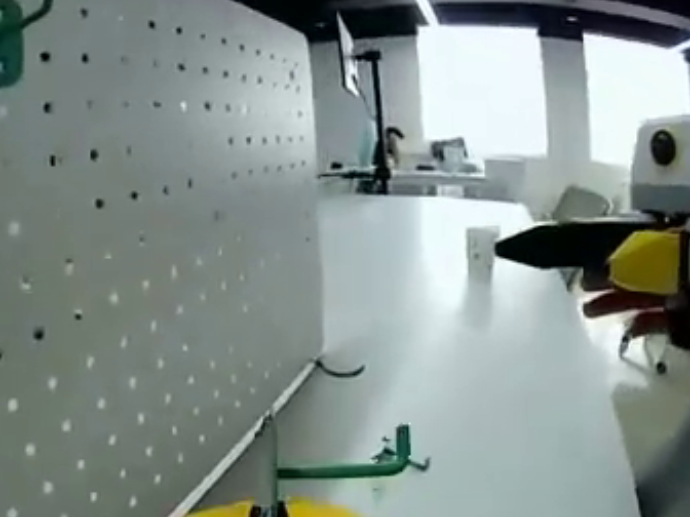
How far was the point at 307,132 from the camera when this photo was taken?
439mm

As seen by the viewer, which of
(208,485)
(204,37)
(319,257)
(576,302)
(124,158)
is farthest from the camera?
(576,302)

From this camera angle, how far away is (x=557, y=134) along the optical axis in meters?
5.08

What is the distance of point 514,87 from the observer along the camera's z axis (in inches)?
199.89

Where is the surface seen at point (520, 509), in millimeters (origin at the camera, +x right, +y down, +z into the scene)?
(145, 184, 275)

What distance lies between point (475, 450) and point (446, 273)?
52.5 centimetres

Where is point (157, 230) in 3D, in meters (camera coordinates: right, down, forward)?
(-0.109, -0.018, 0.237)

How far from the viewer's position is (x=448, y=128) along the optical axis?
209.63 inches

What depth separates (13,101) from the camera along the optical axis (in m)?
0.14

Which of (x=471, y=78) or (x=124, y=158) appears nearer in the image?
(x=124, y=158)

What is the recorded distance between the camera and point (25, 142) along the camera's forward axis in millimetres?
147

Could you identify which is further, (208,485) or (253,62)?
(253,62)

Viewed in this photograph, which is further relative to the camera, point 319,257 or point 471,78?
point 471,78

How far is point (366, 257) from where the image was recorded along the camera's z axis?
978mm

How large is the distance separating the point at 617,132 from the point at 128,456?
20.609 feet

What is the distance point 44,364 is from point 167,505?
6.09 inches

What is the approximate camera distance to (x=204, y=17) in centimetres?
26.0

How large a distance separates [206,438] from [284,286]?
16.3cm

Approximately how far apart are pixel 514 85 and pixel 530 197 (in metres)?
1.47

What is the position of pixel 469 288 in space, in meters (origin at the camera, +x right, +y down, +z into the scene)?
(0.227, 0.050, 0.766)

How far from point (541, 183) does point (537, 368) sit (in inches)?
214.08

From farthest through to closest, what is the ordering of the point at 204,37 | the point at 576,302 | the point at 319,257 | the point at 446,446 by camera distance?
the point at 576,302
the point at 319,257
the point at 446,446
the point at 204,37

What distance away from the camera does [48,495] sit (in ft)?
0.51
